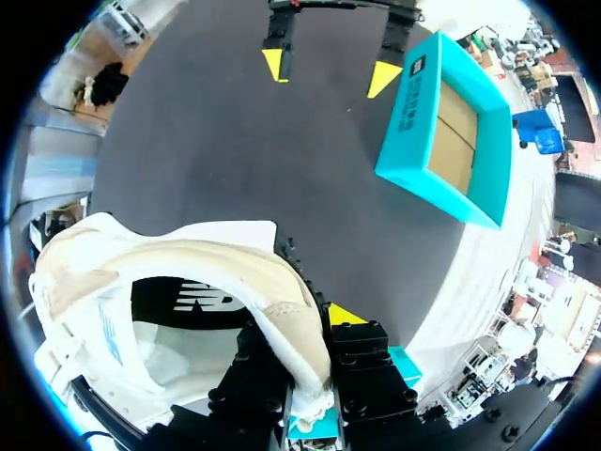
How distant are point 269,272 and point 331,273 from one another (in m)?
0.323

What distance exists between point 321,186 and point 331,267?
0.158 m

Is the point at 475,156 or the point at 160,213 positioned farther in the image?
the point at 475,156

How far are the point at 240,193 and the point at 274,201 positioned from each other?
62mm

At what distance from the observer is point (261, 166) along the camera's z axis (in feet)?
1.059

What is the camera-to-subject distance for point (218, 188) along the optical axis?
12.46 inches

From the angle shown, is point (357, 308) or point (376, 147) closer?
point (376, 147)

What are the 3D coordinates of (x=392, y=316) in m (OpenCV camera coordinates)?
(0.203, 0.220, 0.451)

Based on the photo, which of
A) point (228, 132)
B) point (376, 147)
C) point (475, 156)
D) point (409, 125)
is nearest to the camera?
point (409, 125)

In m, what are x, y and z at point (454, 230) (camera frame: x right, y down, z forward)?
(0.375, -0.002, 0.433)

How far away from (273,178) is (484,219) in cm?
41.5

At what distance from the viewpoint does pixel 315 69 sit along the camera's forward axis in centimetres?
29.4

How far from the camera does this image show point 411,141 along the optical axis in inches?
10.19

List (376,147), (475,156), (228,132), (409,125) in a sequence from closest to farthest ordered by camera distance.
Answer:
(409,125), (228,132), (376,147), (475,156)

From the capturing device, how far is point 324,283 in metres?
0.392

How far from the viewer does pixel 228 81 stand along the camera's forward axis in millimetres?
272

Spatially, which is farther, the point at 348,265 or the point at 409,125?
the point at 348,265

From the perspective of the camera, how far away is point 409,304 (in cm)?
45.5

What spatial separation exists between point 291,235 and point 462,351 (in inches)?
140.27

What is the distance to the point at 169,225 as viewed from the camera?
0.310m

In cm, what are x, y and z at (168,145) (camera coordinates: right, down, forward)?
(-27.8, -16.5, 27.7)

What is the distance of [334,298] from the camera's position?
1.327 feet

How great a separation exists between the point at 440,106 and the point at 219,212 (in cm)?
56.6
